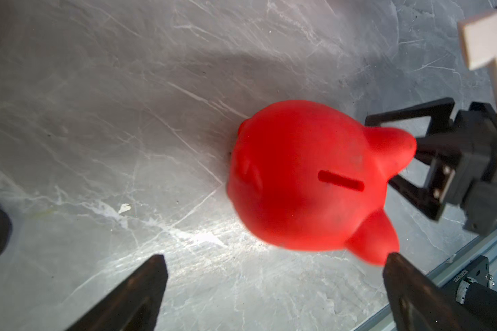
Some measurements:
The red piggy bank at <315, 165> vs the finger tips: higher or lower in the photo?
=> higher
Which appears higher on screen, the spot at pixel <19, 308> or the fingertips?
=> the fingertips
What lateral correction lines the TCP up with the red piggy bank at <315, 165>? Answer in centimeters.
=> right: 2
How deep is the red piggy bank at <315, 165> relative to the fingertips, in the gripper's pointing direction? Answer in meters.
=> 0.04
